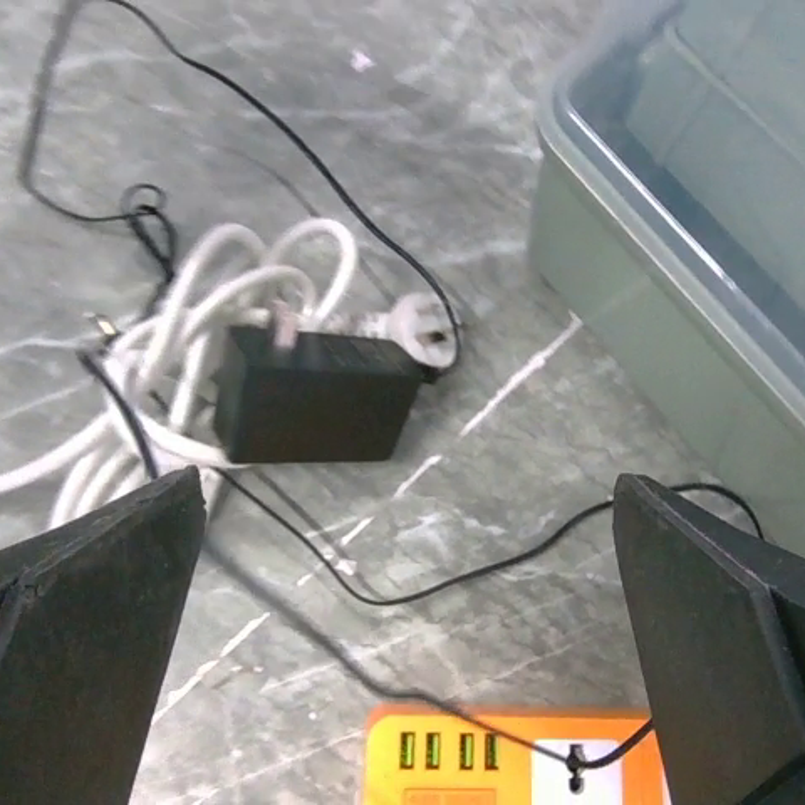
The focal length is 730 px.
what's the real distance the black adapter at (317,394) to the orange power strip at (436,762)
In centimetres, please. 14.2
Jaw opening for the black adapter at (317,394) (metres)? 0.051
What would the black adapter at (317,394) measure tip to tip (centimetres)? 7.4
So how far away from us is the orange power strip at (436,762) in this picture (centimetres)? 26.5
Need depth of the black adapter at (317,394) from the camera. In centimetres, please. 27.3
